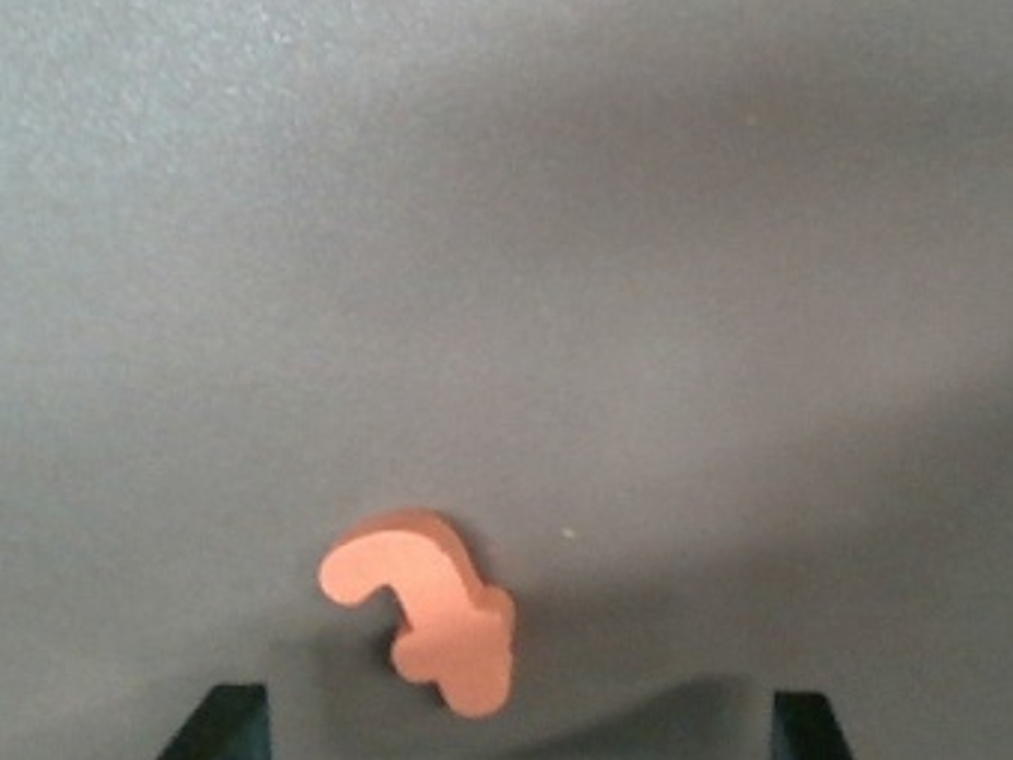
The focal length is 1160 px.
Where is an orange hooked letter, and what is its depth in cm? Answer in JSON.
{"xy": [424, 612], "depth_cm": 15.5}
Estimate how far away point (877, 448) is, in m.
0.15
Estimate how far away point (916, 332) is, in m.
0.15
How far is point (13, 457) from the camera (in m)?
0.16
